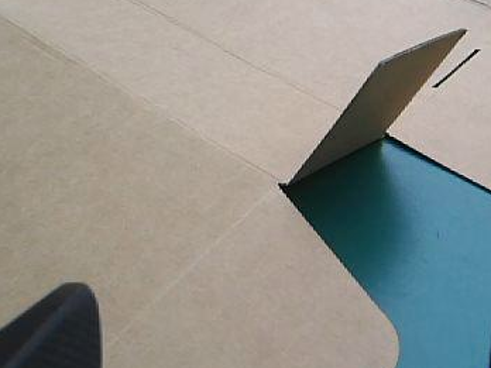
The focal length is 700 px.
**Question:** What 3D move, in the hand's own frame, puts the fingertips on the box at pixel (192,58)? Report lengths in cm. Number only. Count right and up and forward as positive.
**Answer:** [-6.7, -3.4, 35.7]

